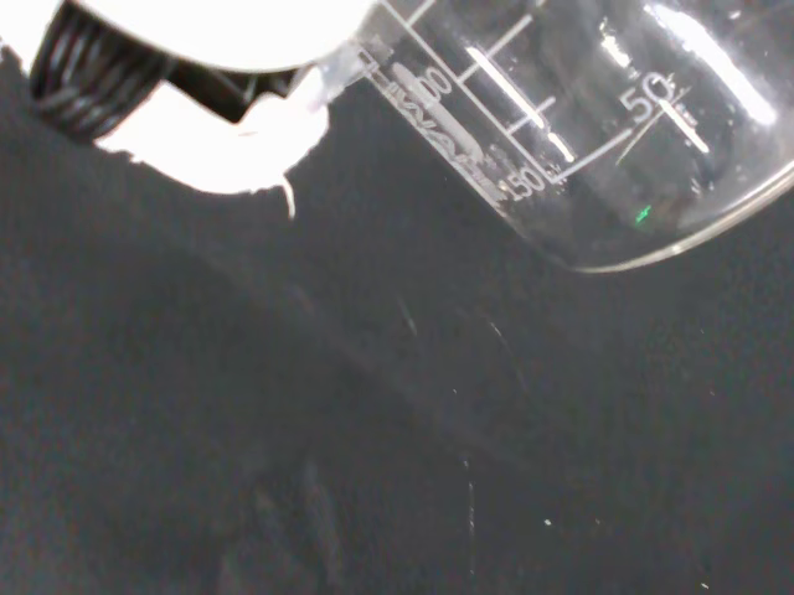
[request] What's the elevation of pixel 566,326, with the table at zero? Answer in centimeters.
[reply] approximately 0.0 cm
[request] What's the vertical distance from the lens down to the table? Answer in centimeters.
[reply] approximately 25.8 cm
